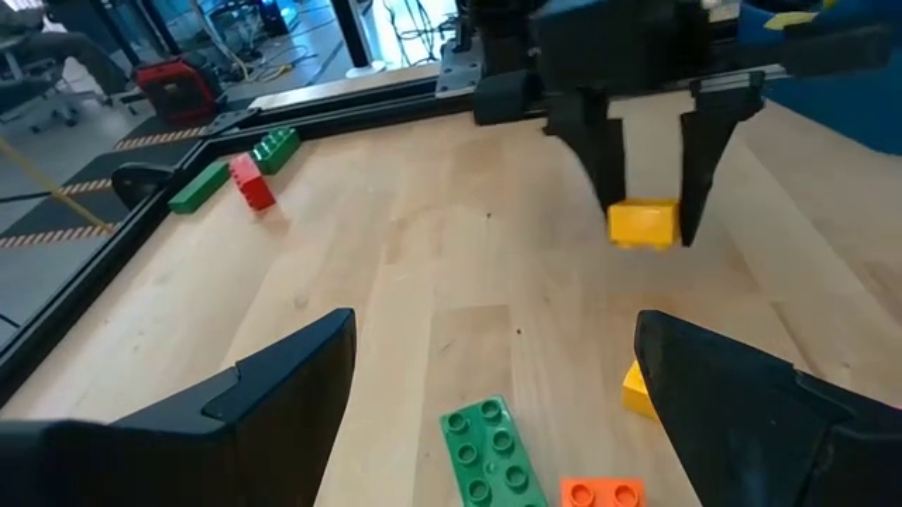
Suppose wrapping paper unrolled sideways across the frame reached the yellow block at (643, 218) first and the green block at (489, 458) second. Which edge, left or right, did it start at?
right

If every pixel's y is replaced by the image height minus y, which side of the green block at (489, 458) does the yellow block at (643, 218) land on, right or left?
right

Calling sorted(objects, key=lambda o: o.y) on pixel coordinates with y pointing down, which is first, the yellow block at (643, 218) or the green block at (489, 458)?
the yellow block

